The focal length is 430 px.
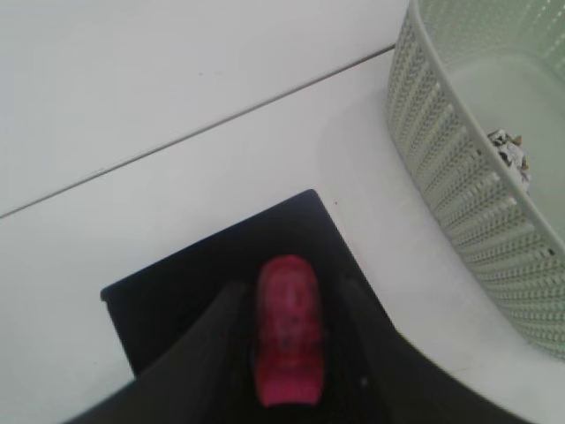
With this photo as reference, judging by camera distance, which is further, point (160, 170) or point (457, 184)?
point (160, 170)

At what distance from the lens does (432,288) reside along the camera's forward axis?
0.240 metres

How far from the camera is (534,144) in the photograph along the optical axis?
0.893ft

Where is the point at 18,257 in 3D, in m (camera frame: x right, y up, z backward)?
(-0.138, -0.031, -0.229)

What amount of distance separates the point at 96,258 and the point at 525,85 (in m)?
0.284

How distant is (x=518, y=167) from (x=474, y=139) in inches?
3.48

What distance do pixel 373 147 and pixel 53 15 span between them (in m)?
0.219

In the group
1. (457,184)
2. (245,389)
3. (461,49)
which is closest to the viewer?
(245,389)

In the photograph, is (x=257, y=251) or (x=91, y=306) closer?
(x=257, y=251)

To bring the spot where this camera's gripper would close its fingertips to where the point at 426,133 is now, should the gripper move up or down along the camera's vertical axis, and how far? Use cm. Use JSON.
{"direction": "up", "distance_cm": 6.2}

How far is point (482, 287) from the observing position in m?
0.240

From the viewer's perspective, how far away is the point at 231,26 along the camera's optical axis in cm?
28.5

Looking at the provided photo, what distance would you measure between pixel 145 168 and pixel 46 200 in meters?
0.055

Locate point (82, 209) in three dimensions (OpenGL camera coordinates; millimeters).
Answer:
(-110, -7, -239)

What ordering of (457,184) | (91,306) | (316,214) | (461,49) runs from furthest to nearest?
(461,49) → (91,306) → (457,184) → (316,214)

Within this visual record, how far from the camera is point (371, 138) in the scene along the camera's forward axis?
267 millimetres

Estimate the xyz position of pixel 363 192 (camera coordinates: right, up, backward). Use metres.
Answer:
(0.047, 0.003, -0.255)

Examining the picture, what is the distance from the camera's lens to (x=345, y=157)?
0.262 meters

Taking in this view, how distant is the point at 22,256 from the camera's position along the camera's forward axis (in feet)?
0.754

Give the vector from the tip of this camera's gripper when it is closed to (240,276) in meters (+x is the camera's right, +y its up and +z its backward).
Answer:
(-0.015, 0.008, -0.010)

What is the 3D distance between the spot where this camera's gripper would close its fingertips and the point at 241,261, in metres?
0.022

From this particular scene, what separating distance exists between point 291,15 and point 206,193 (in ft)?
0.448

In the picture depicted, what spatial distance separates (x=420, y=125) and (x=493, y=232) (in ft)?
0.196

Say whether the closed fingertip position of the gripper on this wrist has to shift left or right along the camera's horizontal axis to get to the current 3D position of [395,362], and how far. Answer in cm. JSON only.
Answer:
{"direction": "right", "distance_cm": 1.8}

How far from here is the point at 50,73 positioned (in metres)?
0.265

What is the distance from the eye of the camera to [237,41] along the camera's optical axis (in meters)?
0.282

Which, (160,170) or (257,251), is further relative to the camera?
(160,170)
